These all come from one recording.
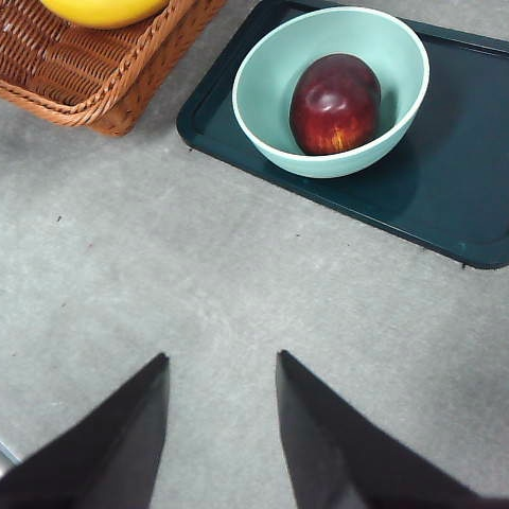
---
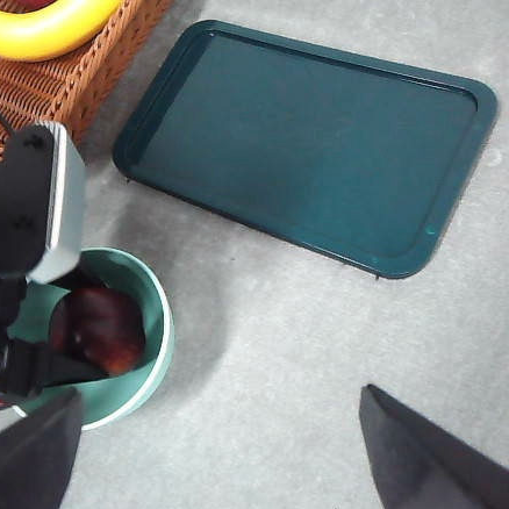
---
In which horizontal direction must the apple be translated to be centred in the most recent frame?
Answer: Right
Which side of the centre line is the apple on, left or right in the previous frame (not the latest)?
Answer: Right
